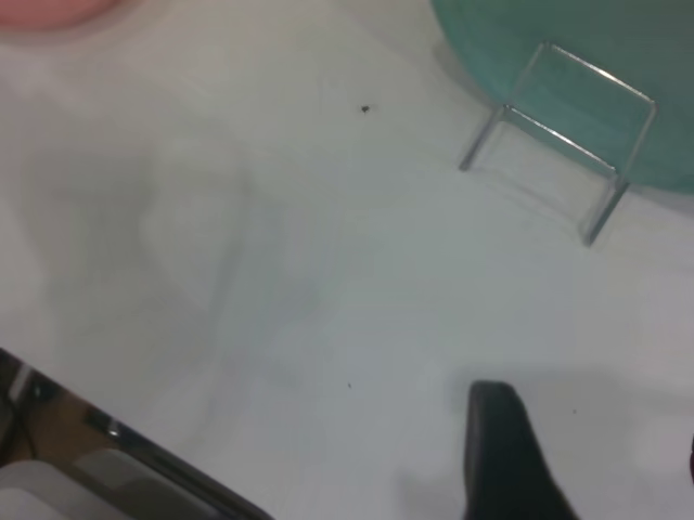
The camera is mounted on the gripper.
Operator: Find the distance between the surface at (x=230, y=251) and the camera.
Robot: 413 millimeters
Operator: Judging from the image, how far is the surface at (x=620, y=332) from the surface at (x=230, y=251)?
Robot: 233 millimeters
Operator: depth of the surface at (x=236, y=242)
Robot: 413 millimeters
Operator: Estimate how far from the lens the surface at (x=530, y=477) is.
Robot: 92 millimeters
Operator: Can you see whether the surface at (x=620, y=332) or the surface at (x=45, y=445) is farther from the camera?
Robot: the surface at (x=45, y=445)
